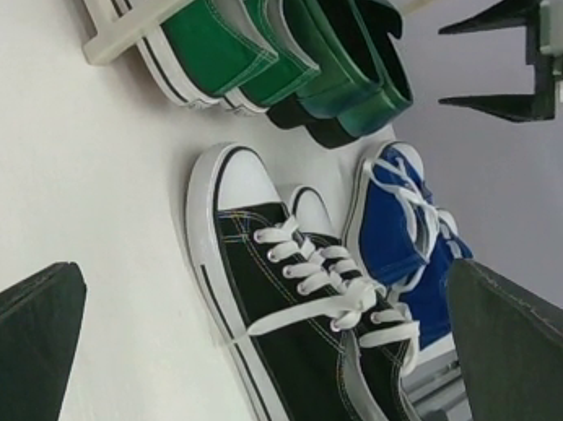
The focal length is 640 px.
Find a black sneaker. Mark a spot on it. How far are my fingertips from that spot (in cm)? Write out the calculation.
Where the fingertips would meet: pixel (262, 278), depth ≈ 14.9 cm
Black sneaker: pixel (285, 312), depth ≈ 44.2 cm
Ahead = object depth - fingertip depth = 44.2 - 14.9 = 29.3 cm
Right of the fingertips ≈ 1.8 cm
Down from the fingertips ≈ 6.2 cm
Straight-line distance = √(ahead² + right² + down²) = √(29.3² + 1.8² + 6.2²) = 30.0 cm
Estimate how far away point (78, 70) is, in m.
0.435
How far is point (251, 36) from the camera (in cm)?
44.1
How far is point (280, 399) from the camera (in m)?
0.443
